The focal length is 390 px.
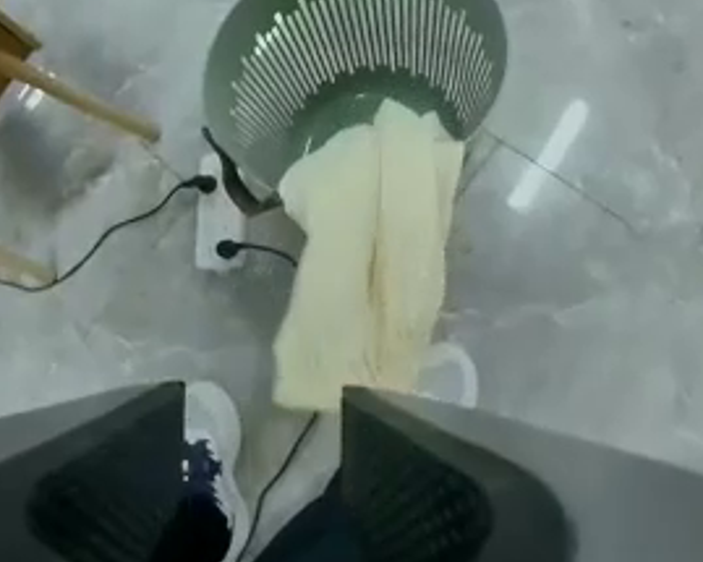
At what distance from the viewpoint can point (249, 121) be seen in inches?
18.89

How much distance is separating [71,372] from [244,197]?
662 mm

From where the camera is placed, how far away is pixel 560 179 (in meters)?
0.631

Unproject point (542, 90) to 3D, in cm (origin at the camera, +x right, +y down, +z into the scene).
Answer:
(35.4, -32.1, 64.4)

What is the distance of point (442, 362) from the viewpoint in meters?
0.607

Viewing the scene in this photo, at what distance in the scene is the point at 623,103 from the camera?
61.9cm

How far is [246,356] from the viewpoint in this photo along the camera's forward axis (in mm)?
697

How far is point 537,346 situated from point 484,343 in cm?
8.1

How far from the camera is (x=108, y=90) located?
0.823 m

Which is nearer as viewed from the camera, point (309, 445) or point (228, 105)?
point (228, 105)

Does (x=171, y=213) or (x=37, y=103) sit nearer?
(x=171, y=213)

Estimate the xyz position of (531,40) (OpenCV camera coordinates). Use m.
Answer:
(0.361, -0.430, 0.652)

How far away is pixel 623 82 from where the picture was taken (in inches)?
24.40

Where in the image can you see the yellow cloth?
(372, 231)

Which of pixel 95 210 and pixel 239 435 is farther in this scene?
pixel 95 210

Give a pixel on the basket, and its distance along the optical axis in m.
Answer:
[356, 45], 0.566 m

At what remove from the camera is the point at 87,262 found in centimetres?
77.7

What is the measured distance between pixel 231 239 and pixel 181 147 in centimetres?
26.3

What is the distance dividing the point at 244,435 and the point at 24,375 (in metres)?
0.608
